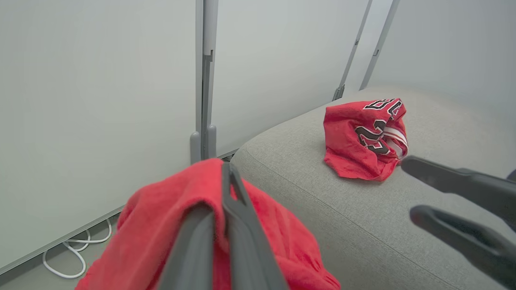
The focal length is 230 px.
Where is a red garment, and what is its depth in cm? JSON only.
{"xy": [366, 142], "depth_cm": 45.2}
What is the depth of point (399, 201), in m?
0.408
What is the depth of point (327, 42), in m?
1.108
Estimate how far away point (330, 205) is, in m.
0.427
